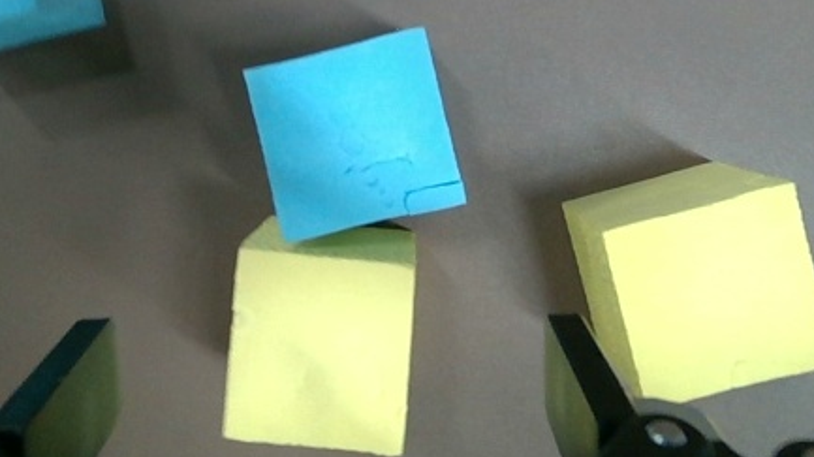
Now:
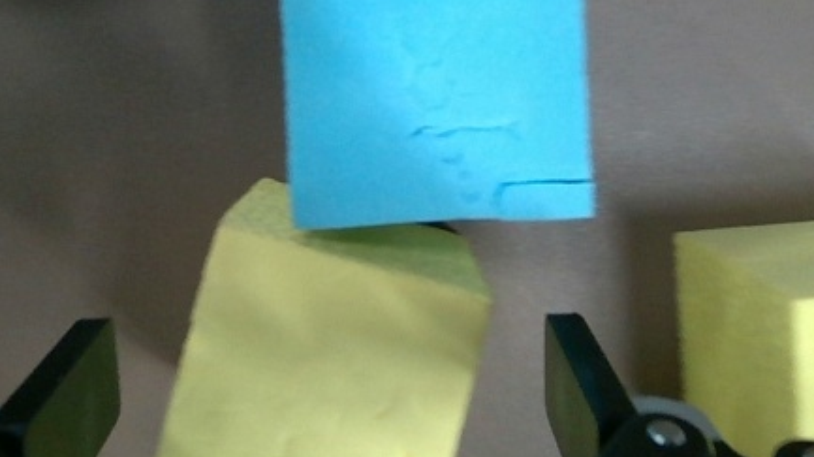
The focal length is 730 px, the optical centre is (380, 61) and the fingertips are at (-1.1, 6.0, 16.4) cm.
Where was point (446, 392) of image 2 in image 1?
[399, 333]
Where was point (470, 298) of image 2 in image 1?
[405, 270]
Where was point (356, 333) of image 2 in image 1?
[336, 304]
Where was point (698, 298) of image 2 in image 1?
[578, 244]
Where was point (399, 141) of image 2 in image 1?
[339, 178]
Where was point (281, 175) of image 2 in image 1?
[273, 211]
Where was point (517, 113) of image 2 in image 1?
[408, 148]
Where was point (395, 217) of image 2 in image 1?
[344, 225]
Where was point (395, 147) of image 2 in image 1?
[337, 182]
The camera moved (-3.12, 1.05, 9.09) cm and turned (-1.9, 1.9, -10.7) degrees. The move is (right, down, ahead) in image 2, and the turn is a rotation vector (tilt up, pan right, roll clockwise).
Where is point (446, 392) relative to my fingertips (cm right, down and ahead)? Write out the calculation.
In image 1: (399, 333)
Lens distortion: small
Without the rotation = (399, 333) rotated by (1.9, -1.9, 10.7) degrees = (327, 303)
Disparity in x = 327 - 446 = -119 px
Pixels from centre = 327 - 380 = -53 px
Depth = (focal length * move right - pixels from centre * move ahead) / disparity = (730 * (-3.12) - (-53) * 9.09) / (-119) = (-2277.6 - (-481.77)) / (-119) = -1795.83 / (-119) = 15.1 cm
Right of the camera = (x - centre x) * depth / focal length = (446 - 380) * 15.1 / 730 = 1.4 cm
Down from the camera = (y - centre y) * depth / focal length = (392 - 61) * 15.1 / 730 = 6.8 cm
Offset = (right, down, depth) - fingertips = (1.4, 6.8, 15.1) - (-1.1, 6.0, 16.4) = (2.5, 0.8, -1.3) cm
If I closed now, would that point be between the fingertips? maybe
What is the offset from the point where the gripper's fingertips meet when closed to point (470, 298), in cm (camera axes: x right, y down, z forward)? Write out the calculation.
In image 1: (405, 270)
Lens distortion: small
Without the rotation = (405, 270) rotated by (1.9, -1.9, 10.7) degrees = (344, 243)
Disparity in x = 344 - 470 = -126 px
Pixels from centre = 344 - 380 = -36 px
Depth = (focal length * move right - pixels from centre * move ahead) / disparity = (730 * (-3.12) - (-36) * 9.09) / (-126) = (-2277.6 - (-327.24)) / (-126) = -1950.36 / (-126) = 15.5 cm
Right of the camera = (x - centre x) * depth / focal length = (470 - 380) * 15.5 / 730 = 1.9 cm
Down from the camera = (y - centre y) * depth / focal length = (298 - 61) * 15.5 / 730 = 5.0 cm
Offset = (right, down, depth) - fingertips = (1.9, 5.0, 15.5) - (-1.1, 6.0, 16.4) = (3.0, -1.0, -0.9) cm
If I closed now, would that point be between the fingertips? maybe
